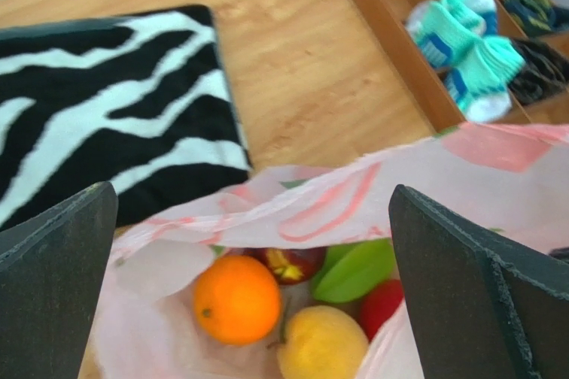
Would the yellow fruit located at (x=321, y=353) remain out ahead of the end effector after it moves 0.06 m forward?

No

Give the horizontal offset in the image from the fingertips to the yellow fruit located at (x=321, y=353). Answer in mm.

Right: 54 mm

